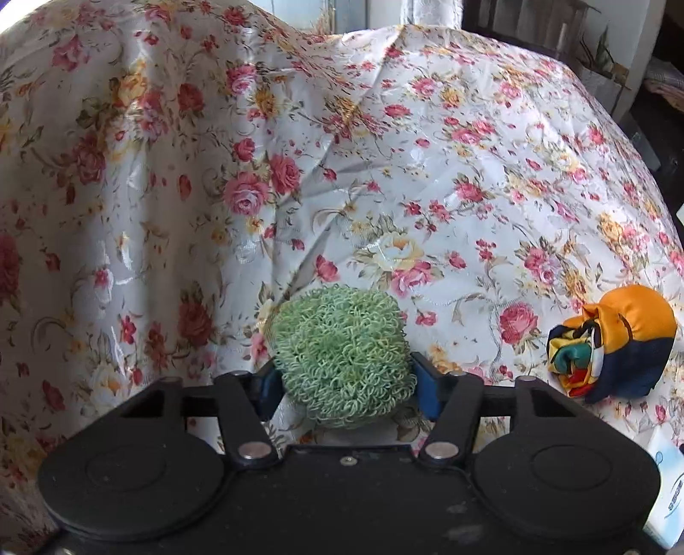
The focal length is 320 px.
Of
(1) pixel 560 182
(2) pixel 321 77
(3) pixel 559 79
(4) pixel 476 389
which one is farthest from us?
(3) pixel 559 79

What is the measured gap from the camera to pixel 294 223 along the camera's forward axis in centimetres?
17.7

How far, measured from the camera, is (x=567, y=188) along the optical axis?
0.698 ft

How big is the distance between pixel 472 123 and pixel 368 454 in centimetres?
29.1

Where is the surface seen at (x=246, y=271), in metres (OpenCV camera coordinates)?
(-0.054, -0.006, 0.162)

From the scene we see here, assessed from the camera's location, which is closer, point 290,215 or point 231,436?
point 231,436

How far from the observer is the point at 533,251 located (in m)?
0.181

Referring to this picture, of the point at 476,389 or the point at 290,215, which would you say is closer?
the point at 476,389

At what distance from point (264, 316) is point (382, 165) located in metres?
0.136

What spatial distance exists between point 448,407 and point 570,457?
0.123ft

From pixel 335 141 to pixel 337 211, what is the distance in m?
0.055

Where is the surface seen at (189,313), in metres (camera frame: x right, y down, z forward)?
(-0.078, 0.015, 0.143)

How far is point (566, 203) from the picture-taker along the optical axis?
0.201 metres

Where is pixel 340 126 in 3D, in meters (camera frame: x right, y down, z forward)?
(-0.006, -0.112, 0.212)

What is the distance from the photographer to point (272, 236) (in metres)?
0.169

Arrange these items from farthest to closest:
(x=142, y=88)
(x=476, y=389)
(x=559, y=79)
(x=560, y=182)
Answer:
(x=559, y=79) > (x=560, y=182) > (x=142, y=88) > (x=476, y=389)

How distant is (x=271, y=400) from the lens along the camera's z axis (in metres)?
0.109

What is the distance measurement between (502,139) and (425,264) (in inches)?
6.48

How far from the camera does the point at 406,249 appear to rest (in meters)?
0.183

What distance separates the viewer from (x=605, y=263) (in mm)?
167

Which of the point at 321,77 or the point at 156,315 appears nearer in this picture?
the point at 156,315

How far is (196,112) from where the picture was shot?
15.3cm

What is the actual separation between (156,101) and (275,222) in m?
0.096
